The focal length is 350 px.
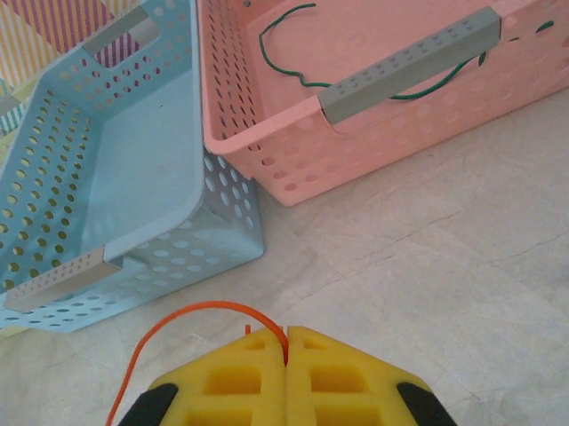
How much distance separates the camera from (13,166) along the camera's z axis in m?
0.307

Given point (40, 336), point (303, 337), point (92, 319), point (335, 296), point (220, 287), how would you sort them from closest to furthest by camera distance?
point (303, 337) → point (335, 296) → point (220, 287) → point (92, 319) → point (40, 336)

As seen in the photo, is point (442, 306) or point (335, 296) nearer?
point (442, 306)

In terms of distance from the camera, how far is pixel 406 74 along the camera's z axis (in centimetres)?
15.5

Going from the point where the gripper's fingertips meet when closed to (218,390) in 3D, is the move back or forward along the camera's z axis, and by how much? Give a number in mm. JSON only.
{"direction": "back", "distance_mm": 22}

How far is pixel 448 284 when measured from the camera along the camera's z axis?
0.178 m

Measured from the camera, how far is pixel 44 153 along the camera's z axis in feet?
1.116

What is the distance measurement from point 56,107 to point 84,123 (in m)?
0.034

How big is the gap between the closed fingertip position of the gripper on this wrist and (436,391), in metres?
0.106

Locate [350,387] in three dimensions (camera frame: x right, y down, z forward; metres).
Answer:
(0.014, 0.036, 0.071)

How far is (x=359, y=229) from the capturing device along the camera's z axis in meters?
0.215

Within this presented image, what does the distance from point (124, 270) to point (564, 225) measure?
0.234 meters

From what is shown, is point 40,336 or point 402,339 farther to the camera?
point 40,336

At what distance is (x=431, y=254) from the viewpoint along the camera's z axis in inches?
7.42

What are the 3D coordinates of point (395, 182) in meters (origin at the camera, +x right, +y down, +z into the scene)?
(0.072, -0.020, 0.219)

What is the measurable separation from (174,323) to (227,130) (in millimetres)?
139

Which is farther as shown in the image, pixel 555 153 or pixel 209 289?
pixel 209 289

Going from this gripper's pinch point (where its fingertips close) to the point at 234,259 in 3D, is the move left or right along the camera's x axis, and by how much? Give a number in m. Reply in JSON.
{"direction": "left", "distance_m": 0.032}

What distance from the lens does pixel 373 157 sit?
0.700ft

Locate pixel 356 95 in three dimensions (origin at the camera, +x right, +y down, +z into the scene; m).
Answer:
(0.035, -0.055, 0.160)

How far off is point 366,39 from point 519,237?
0.203 m

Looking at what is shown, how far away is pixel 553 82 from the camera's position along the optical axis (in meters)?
0.190

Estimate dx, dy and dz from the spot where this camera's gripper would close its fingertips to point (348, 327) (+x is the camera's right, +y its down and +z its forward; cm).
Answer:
(3.6, 2.7, 9.7)

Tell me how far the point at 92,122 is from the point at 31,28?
4.69 inches

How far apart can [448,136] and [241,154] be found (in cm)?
12.7

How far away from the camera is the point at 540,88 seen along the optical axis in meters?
0.191

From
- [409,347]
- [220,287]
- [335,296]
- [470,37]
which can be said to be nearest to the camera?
[470,37]
